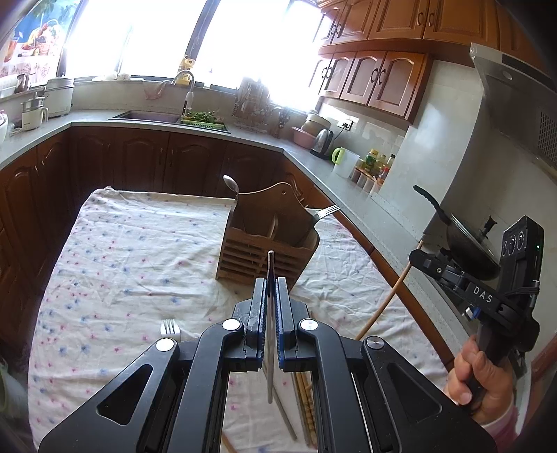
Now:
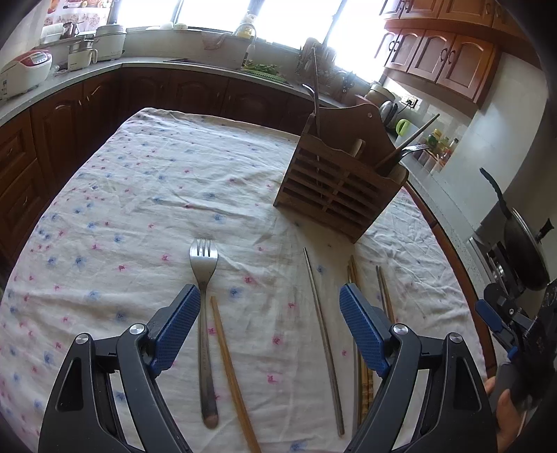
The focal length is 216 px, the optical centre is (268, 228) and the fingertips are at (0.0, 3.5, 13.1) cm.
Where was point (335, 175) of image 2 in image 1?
[258, 253]
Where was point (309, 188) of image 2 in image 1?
[240, 265]
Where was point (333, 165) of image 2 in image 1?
[254, 247]
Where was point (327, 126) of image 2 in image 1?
[249, 207]
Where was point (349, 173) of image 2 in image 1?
[268, 250]
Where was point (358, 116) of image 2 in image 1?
[274, 195]
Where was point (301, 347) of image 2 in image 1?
[250, 383]
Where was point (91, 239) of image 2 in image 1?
[87, 330]
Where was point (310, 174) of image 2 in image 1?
[238, 255]
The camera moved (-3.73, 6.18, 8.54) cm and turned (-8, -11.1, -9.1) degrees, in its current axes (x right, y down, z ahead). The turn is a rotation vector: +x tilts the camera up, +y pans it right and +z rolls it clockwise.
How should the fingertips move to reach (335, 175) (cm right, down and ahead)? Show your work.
In image 1: (258, 253)
Lens distortion: too large to triangulate
Depth ≈ 25.6 cm
Right of the camera ≈ 8.5 cm
Down from the camera ≈ -6.7 cm
Offset = (right, down, depth) − fingertips = (8.5, -6.7, 25.6) − (0.0, 3.5, 13.1) = (8.5, -10.2, 12.5) cm
Between the fingers? no
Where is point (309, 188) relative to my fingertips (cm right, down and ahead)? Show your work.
In image 1: (240, 265)
Lens distortion: small
Corrected for the turn = (240, 265) rotated by (8, 11.1, 9.1) degrees = (279, 233)
Disparity in y = 233 − 188 = 45 px
Pixels from centre = 233 − 228 = 5 px
Depth = (focal length × move down − pixels from centre × move ahead) / disparity = (216 × 6.18 − 5 × 8.54) / 45 = (1334.88 − 42.7) / 45 = 1292.18 / 45 = 28.7 cm
Right of the camera ≈ 5.7 cm
Down from the camera ≈ -5.5 cm
Offset = (right, down, depth) − fingertips = (5.7, -5.5, 28.7) − (0.0, 3.5, 13.1) = (5.7, -9.0, 15.6) cm
Between the fingers? no
